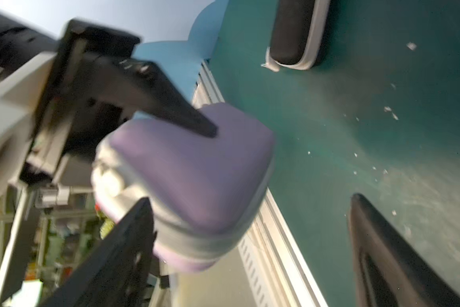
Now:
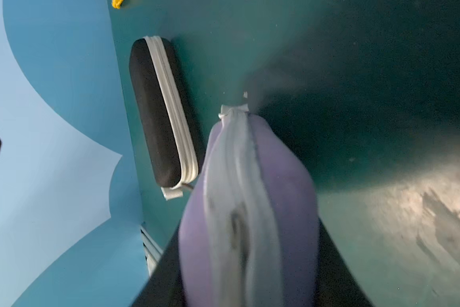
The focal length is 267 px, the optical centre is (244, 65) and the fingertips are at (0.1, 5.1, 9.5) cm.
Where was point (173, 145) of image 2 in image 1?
[305, 37]
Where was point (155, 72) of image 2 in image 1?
out of view
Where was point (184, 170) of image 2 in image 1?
[303, 60]
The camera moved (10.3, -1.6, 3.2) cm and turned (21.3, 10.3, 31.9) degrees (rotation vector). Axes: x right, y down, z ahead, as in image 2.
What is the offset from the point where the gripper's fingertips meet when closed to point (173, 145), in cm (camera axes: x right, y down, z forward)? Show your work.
In image 1: (305, 37)
Lens distortion: small
Corrected for the turn = (305, 37) rotated by (-21.3, -10.3, -31.9) degrees = (262, 118)
Parallax in x = 262 - 173 = 89 px
Pixels from centre = 262 - 244 = 18 px
Depth = (focal length × move right - pixels from centre × move ahead) / parallax = (267 × 10.3 - 18 × 3.2) / 89 = (2750.1 - 57.6) / 89 = 2692.5 / 89 = 30.3 cm
Right of the camera ≈ -8.0 cm
Down from the camera ≈ 8.5 cm
Offset = (right, down, depth) - fingertips = (-8.0, 8.5, 30.3) - (0.1, 5.1, 9.5) = (-8.1, 3.4, 20.8) cm
Between the fingers? no
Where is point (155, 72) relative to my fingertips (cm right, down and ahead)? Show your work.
In image 1: out of view, so can't triangulate
Depth ≈ 32.7 cm
Right of the camera ≈ -10.8 cm
Down from the camera ≈ 0.7 cm
Offset = (right, down, depth) - fingertips = (-10.8, 0.7, 32.7) - (0.1, 5.1, 9.5) = (-10.9, -4.4, 23.2) cm
Between the fingers? no
